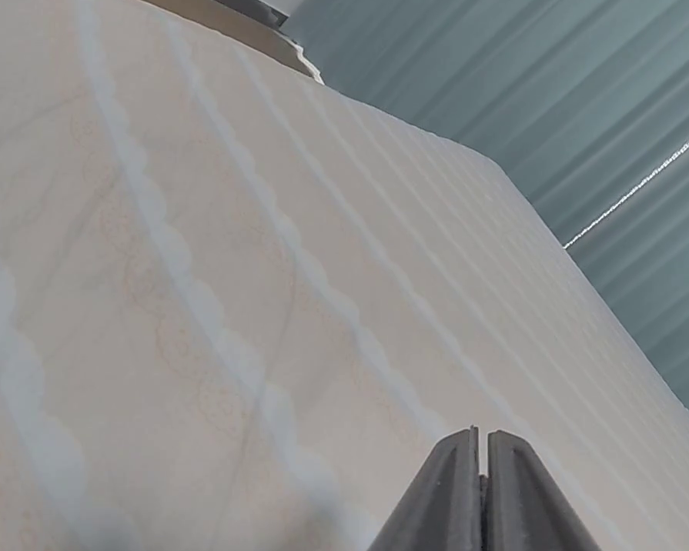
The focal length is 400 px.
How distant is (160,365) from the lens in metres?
0.146

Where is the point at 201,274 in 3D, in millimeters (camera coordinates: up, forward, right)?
(0, 183, -64)

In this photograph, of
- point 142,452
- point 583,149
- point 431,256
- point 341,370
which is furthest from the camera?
point 583,149

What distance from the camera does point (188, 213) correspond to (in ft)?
0.655

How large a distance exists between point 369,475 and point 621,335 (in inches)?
33.36

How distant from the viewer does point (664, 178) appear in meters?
0.984

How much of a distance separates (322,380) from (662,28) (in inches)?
60.34

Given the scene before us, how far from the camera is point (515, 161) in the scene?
4.262 feet

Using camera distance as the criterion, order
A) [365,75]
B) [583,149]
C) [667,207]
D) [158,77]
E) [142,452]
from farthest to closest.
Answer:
[365,75]
[583,149]
[667,207]
[158,77]
[142,452]

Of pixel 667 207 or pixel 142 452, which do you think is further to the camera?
pixel 667 207

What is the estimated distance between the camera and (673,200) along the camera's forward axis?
3.208 feet

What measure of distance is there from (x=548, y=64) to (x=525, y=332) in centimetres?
124.1

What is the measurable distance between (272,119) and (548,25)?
1362 millimetres

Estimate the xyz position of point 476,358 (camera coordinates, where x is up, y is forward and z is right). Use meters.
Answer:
(-0.064, 0.288, 0.096)

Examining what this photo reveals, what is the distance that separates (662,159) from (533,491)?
1.403 m

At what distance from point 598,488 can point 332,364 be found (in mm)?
256

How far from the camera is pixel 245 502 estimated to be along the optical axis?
13.1cm

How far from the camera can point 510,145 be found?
1.301 meters

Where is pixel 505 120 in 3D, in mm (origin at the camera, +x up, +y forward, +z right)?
(568, 1298, 558)

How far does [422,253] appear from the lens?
1.128ft

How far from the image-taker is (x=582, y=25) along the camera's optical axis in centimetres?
106.6

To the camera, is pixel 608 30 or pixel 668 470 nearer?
pixel 668 470

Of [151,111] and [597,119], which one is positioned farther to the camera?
[597,119]
